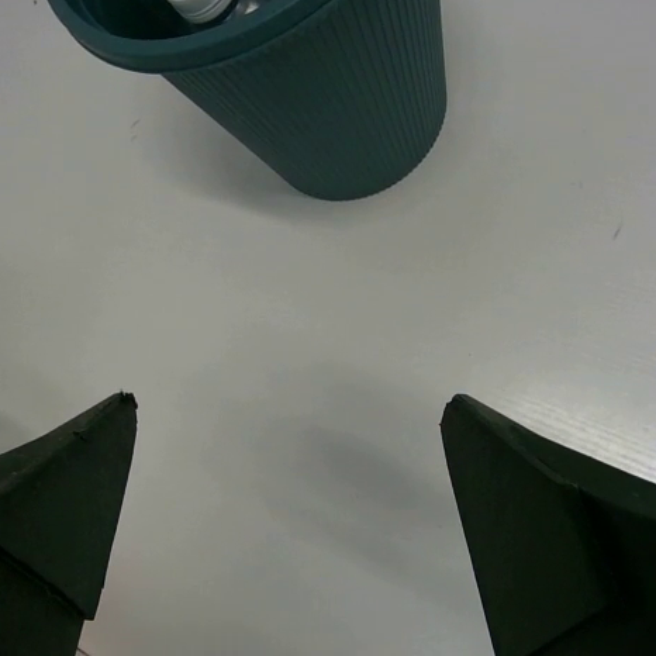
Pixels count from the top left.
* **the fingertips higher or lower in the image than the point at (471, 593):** Higher.
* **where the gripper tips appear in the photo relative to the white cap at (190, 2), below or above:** Below.
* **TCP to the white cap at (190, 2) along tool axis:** 24.0 centimeters.
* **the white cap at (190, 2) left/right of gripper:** Left.
